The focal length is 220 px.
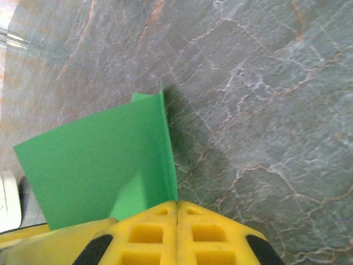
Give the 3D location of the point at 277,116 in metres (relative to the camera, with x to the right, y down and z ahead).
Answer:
(0.041, -0.006, 0.089)

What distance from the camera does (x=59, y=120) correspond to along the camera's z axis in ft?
0.822

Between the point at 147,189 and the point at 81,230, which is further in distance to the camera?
the point at 147,189

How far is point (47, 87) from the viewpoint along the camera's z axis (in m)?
0.295

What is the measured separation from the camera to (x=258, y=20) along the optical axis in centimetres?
9.9

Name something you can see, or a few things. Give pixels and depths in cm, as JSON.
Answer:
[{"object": "paper plane", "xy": [105, 160], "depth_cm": 11.4}]

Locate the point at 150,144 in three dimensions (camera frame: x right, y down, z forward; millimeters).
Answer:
(-16, 8, 125)

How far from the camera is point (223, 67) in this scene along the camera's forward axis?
0.357 feet

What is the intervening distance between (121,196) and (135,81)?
0.274ft

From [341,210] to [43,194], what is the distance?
0.128 metres

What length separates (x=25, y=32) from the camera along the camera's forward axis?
0.428 meters

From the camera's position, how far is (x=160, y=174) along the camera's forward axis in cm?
12.4

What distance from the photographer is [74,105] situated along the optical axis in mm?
228

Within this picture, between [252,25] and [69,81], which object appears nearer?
[252,25]

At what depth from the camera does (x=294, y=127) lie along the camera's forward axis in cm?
8.4

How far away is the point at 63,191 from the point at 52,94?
21.4 centimetres

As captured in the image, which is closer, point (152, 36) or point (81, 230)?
point (81, 230)

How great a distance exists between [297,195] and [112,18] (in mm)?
198
